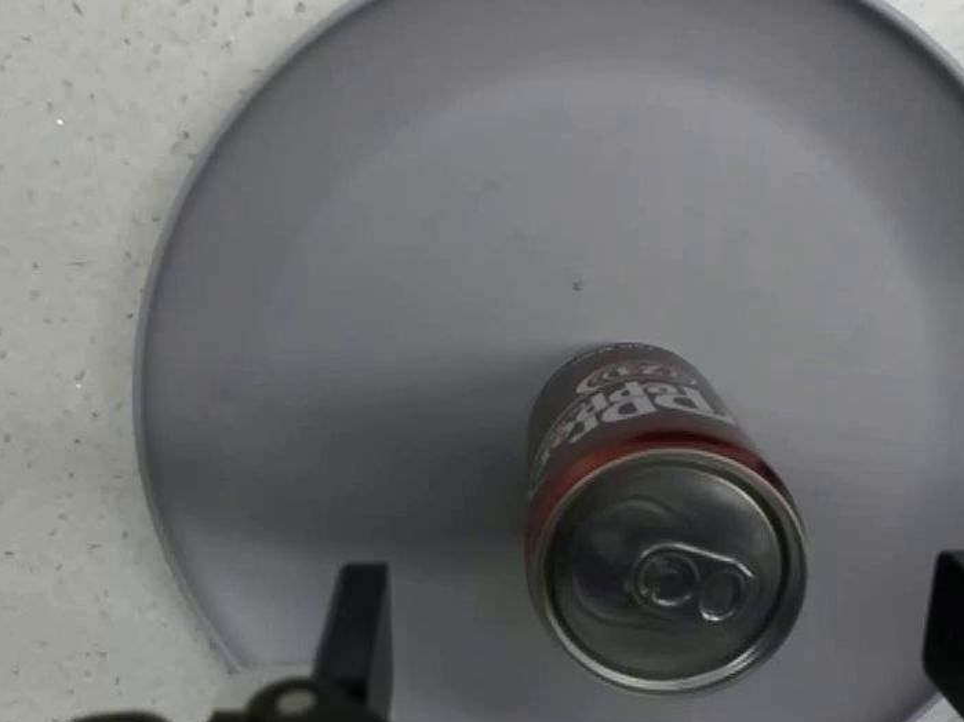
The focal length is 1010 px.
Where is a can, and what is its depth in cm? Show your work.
Pixel: (661, 532)
Edges: (527, 518), (799, 518)
Span in pixels = 799 - 527 = 272 px
Real span ~ 5.3 cm
Distance = focal length * real span / span in pixels = 1010 * 5.3 / 272 = 19.7 cm
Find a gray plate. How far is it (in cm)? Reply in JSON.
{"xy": [520, 181], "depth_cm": 27.9}
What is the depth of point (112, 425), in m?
0.312
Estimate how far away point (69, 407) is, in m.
0.311
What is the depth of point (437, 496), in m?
0.309
